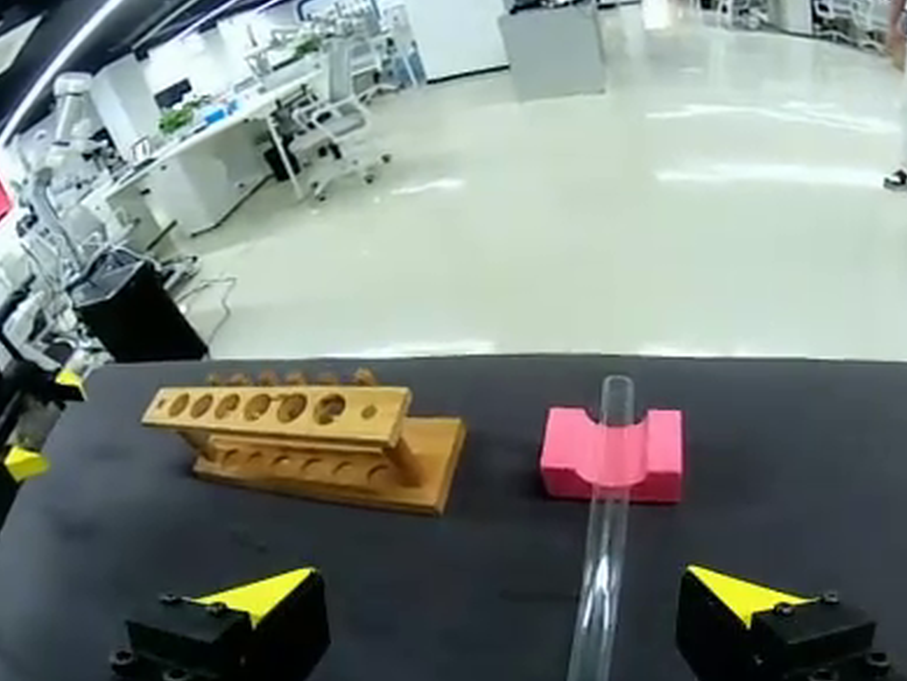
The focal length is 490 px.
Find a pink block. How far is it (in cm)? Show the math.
Pixel: (651, 465)
Edges: (541, 454), (681, 457)
Span in the image = √((681 - 541)² + (457 - 454)²) = 140 px
Real span ≈ 7.8 cm
Distance from the camera = focal length · real span / span in the image = 490 · 7.8 / 140 = 27.3 cm
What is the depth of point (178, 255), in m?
2.956
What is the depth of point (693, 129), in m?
2.468
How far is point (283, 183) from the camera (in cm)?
328.5
